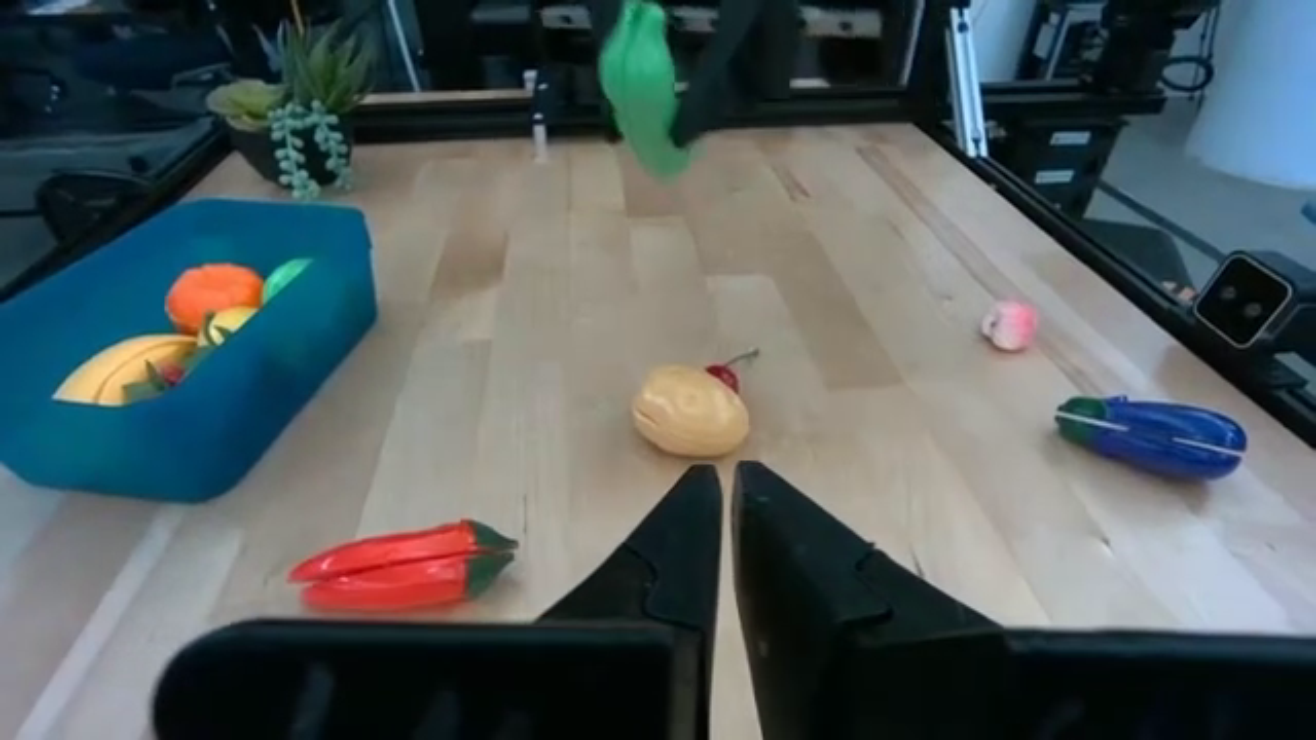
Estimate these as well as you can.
Query: Would shifting the purple eggplant a little to the right in the picture bring it closer to the tan potato there?
Result: No.
Query: If the tan potato is dragged toward the red chili @ [399, 553], which side of the tan potato leads, right or left?
Result: Left.
Query: Suppose a robot labels objects in order along a horizontal pass, and the red chili @ [399, 553] gets an earlier label than the purple eggplant. Did it start at the right or left?
Result: Left.
Query: Scanning the photo bottom row first and moving up, which gets encountered later, the red chili @ [399, 553] or the purple eggplant?
Result: The purple eggplant.
